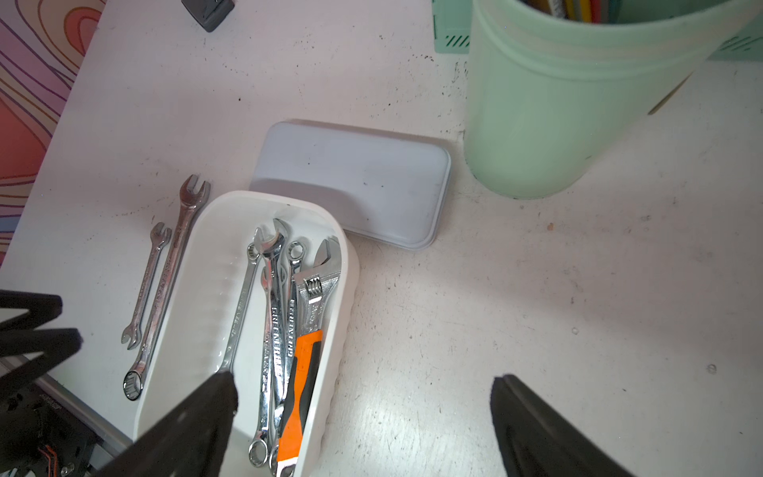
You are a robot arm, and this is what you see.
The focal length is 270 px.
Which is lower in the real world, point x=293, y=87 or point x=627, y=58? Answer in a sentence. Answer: It's point x=293, y=87.
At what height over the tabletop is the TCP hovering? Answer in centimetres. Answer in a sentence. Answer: I'd estimate 15.7 cm.
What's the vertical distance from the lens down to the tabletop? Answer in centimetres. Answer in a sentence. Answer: The camera is at 25.6 cm.
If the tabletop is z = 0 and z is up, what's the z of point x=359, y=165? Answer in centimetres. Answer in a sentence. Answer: Its height is 2.7 cm.
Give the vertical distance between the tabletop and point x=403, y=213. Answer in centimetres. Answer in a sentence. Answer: Its height is 2.6 cm.
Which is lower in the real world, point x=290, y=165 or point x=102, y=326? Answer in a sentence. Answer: It's point x=102, y=326.
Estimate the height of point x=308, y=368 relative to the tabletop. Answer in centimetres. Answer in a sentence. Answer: It's 1.7 cm up.
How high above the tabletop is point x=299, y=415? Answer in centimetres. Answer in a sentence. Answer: Its height is 2.0 cm.
